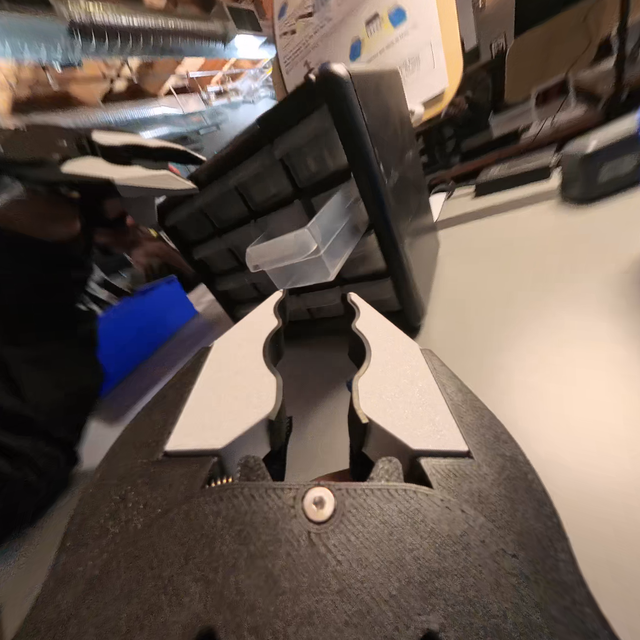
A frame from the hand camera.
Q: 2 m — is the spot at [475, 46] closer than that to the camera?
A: no
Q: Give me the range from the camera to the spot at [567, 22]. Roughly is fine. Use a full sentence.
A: The camera is separated from the spot at [567, 22] by 1.1 m.
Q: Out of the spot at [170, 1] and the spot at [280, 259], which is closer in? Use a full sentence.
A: Between the spot at [170, 1] and the spot at [280, 259], the one closer to the camera is the spot at [280, 259].
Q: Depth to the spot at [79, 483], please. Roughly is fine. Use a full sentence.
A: The spot at [79, 483] appears at a camera distance of 0.3 m.
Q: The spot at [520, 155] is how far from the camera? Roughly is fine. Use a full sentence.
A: The depth of the spot at [520, 155] is 1.3 m.
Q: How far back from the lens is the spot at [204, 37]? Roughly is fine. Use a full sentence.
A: In this image, the depth of the spot at [204, 37] is roughly 3.1 m.
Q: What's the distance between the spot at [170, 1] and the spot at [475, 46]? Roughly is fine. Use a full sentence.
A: The segment joining the spot at [170, 1] and the spot at [475, 46] has a length of 4.3 m.
